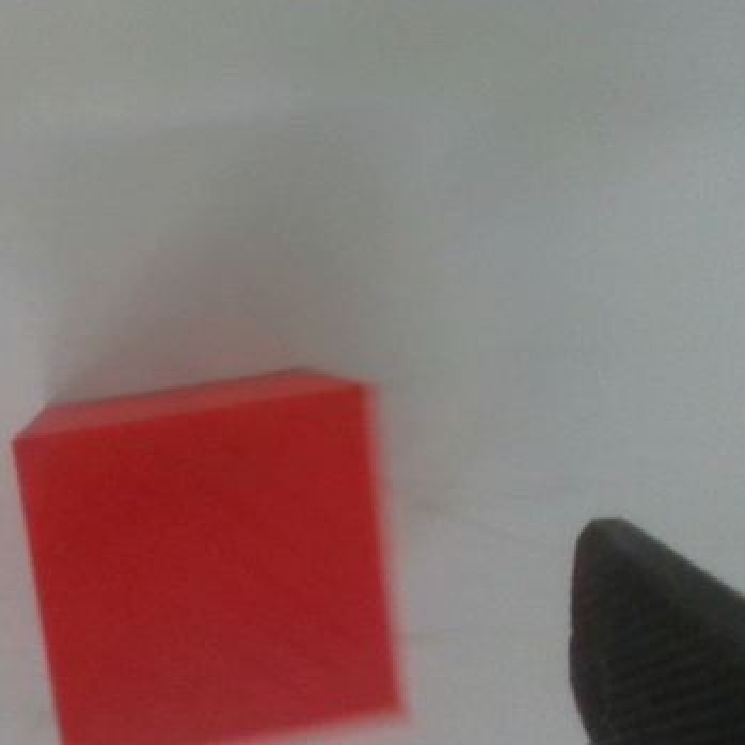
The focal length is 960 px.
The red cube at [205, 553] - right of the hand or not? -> nope
